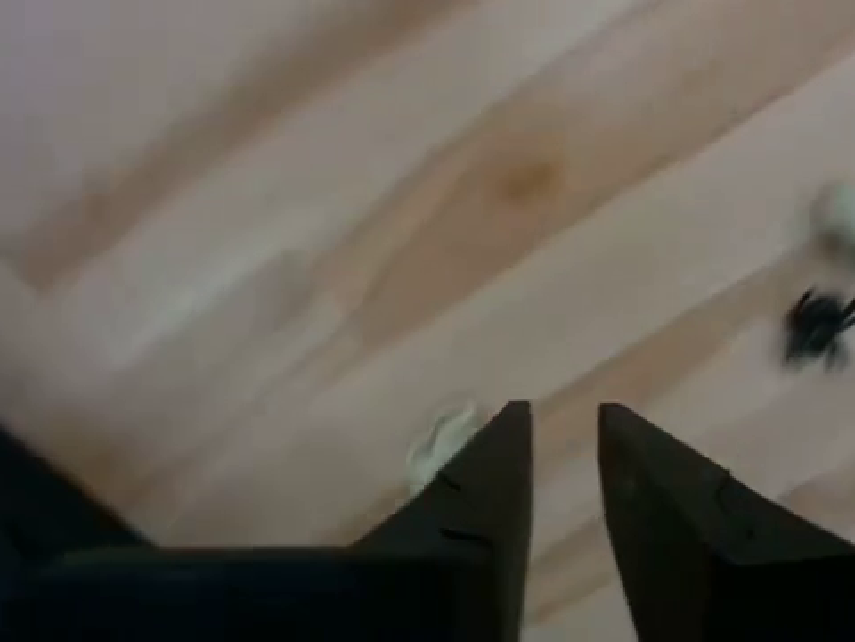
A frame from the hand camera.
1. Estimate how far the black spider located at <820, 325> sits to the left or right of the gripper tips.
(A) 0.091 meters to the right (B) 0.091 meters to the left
A
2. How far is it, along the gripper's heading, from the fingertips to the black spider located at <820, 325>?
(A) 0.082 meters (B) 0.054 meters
A
